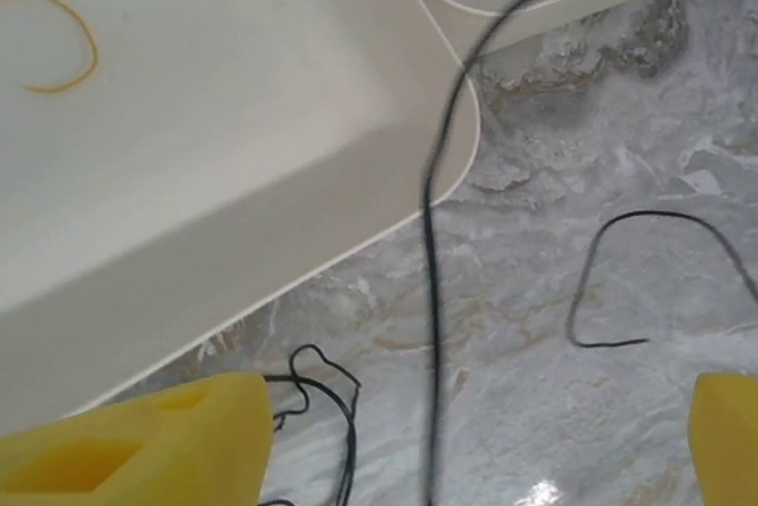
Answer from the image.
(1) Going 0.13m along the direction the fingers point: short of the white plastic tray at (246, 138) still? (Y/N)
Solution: Y.
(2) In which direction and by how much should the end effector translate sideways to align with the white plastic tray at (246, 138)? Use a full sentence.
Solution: The lateral move that lines the hand up with the white plastic tray at (246, 138) is 0.116m to the left.
